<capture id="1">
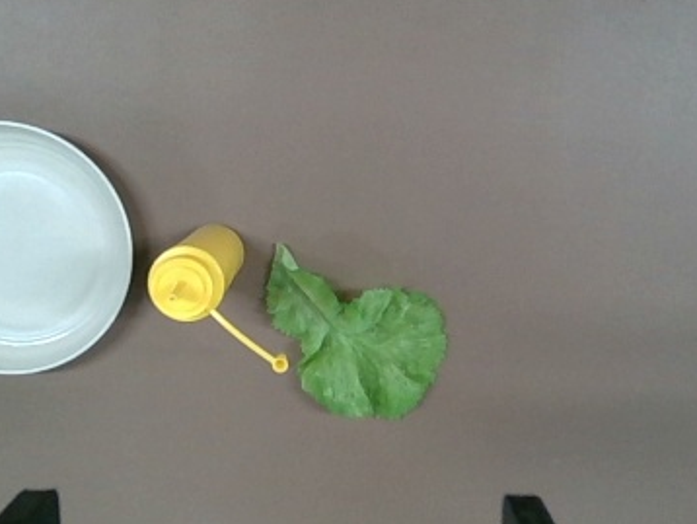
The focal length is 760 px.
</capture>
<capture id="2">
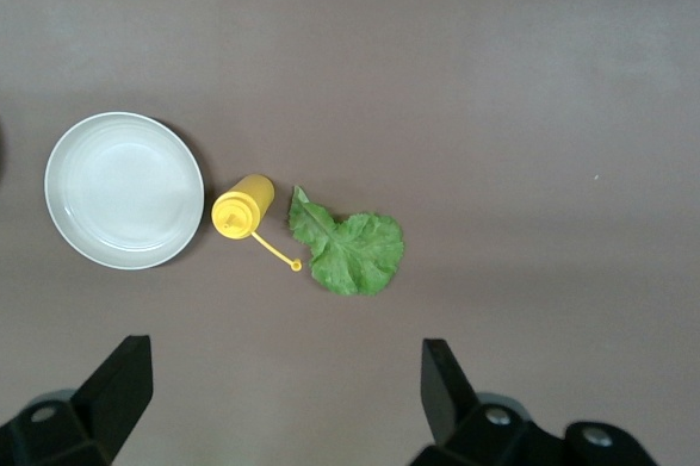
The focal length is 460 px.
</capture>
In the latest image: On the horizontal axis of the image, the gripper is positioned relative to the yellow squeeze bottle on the right.
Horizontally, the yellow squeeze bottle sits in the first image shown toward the left.
